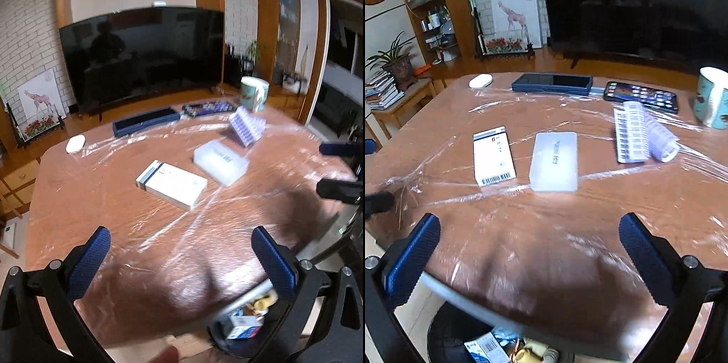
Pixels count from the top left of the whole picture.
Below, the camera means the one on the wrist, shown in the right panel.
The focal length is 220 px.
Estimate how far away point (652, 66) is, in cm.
112.3
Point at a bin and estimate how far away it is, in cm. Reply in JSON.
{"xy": [457, 336], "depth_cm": 28.7}
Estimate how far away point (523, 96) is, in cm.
41.9
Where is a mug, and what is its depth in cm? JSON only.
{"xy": [716, 102], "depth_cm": 24.7}
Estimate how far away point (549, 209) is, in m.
0.24
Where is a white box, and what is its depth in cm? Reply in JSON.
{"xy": [494, 156], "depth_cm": 28.7}
